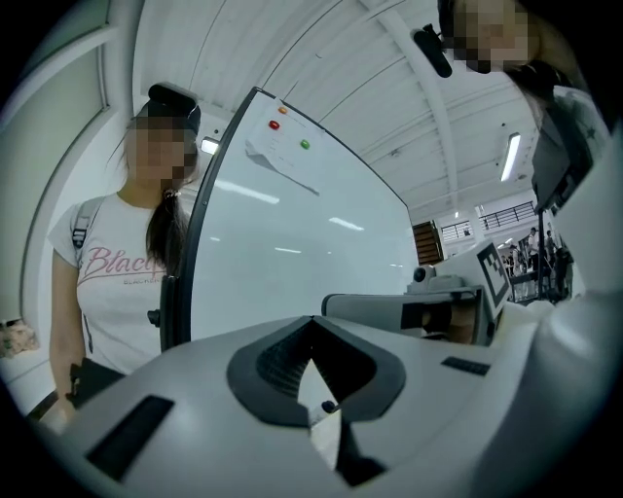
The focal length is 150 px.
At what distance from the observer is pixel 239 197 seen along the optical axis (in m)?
0.228

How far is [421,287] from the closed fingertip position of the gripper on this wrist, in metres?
0.121

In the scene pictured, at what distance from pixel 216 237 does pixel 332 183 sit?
13.42 inches

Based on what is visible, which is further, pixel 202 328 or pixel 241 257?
pixel 241 257

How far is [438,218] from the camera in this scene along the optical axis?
8.919 feet

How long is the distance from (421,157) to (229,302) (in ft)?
7.980

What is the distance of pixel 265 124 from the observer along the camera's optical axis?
292 millimetres

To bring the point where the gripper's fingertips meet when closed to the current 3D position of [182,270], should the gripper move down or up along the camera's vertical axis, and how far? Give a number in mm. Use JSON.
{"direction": "up", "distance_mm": 24}

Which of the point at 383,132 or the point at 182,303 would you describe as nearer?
the point at 182,303

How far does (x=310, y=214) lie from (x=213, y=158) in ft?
0.728

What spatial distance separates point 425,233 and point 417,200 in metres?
1.080

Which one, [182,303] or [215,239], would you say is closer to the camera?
[182,303]

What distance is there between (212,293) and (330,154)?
50.3cm

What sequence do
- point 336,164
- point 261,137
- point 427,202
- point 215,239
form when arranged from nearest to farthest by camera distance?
1. point 215,239
2. point 261,137
3. point 336,164
4. point 427,202

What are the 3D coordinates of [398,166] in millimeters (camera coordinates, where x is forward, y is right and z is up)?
(1731, 1223, 1140)

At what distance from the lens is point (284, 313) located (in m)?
0.238

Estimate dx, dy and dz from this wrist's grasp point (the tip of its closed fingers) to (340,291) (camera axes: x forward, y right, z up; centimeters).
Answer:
(22.5, 6.0, -5.0)

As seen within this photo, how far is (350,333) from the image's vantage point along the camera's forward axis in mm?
78

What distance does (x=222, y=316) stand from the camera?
176 millimetres

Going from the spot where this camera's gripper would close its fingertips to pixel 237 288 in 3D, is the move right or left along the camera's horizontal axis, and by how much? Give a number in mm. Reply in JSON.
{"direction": "left", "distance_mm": 118}

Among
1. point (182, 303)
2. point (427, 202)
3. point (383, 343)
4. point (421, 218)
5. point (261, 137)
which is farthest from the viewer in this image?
point (421, 218)

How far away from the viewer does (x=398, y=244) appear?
650 mm

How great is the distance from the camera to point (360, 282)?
1.294 feet

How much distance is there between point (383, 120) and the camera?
1.164 meters

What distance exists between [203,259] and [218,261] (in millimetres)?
21

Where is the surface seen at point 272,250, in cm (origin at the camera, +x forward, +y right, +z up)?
(24.9, -6.8, -0.5)

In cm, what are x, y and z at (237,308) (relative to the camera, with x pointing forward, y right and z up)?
(19.2, -10.9, -9.0)
